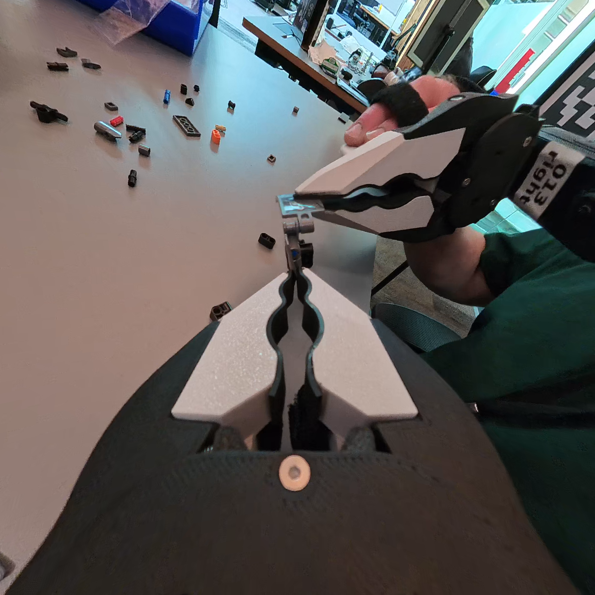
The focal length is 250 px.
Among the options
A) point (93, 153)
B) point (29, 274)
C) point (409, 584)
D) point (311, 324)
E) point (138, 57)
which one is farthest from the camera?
point (138, 57)

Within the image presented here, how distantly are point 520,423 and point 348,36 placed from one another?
2.781m

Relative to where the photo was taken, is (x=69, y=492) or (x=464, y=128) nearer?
(x=69, y=492)

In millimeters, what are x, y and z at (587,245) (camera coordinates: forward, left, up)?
(136, -155, 28)

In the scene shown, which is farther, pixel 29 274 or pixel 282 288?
pixel 29 274

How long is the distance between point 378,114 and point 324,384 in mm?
178

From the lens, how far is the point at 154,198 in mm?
211

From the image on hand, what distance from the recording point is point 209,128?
0.302m

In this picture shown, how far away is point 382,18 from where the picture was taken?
4029mm

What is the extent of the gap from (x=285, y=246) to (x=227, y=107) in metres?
0.326

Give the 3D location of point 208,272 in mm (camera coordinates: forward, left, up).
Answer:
(196, 69, 20)

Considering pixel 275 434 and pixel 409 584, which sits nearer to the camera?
pixel 409 584

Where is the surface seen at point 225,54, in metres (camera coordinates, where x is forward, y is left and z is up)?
(0.442, 0.126, 0.424)

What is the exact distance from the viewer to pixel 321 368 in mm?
76

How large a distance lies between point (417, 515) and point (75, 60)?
43.8 centimetres

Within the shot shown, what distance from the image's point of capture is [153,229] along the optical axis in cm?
19.5

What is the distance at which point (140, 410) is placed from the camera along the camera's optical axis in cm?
6.4

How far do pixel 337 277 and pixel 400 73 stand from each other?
1750 mm

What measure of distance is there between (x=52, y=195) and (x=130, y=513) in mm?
220

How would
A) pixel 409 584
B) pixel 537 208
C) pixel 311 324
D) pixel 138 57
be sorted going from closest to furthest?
pixel 409 584 < pixel 311 324 < pixel 537 208 < pixel 138 57

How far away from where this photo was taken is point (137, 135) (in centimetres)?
23.5

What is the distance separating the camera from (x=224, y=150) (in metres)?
0.291

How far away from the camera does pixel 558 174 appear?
151mm
